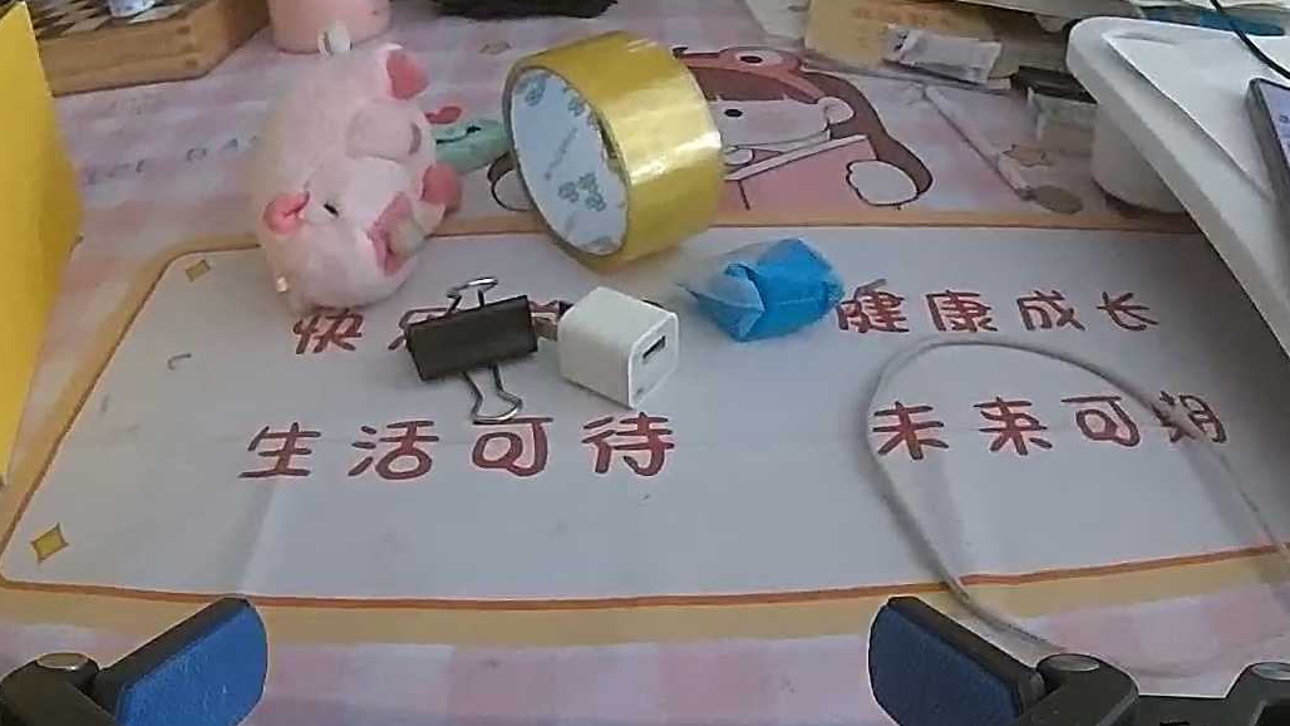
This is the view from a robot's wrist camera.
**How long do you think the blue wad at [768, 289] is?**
~48 millimeters

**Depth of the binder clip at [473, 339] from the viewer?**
~308 millimeters

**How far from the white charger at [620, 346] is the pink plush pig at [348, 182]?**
~117 millimeters

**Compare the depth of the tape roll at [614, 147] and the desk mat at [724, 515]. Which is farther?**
The tape roll

